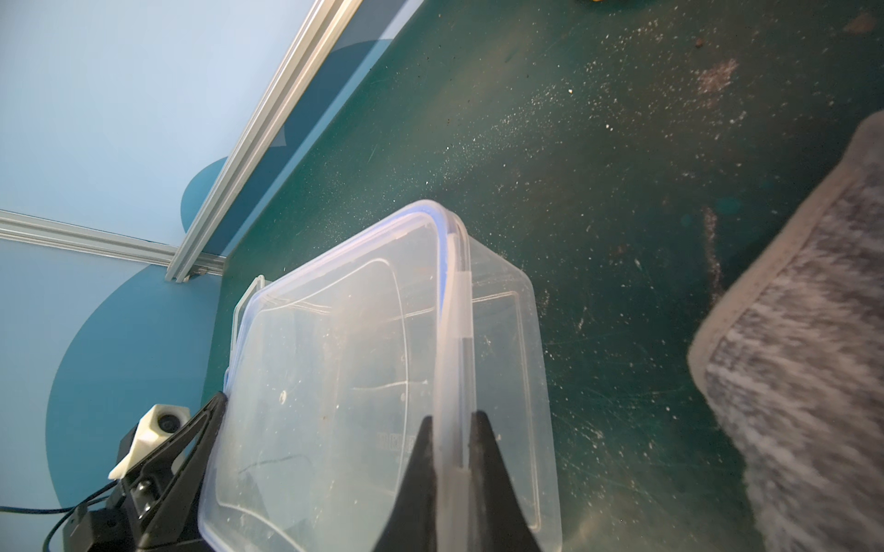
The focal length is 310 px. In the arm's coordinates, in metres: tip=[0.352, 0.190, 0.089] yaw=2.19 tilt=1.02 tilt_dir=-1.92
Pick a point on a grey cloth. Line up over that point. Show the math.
Grey cloth: at (787, 359)
Where the gripper would land: (557, 412)
Offset right in the image ≈ 0.081 m
Offset up in the image ≈ 0.022 m
Image right, in the arm's axes = (cos(yaw), sin(yaw)) = (cos(2.19), sin(2.19)) = (-0.580, 0.814)
Image up, in the arm's axes = (-sin(yaw), cos(yaw)) = (-0.814, -0.580)
Move = offset right * image right + offset up * image up = 0.081 * (-0.580, 0.814) + 0.022 * (-0.814, -0.580) = (-0.065, 0.053) m
Target = tip + move = (0.352, 0.190) + (-0.065, 0.053) = (0.287, 0.243) m
Distance to move = sqrt((-0.065)^2 + 0.053^2) = 0.084 m
Lined up to begin with (within 0.02 m)? 0.084 >= 0.02, so no
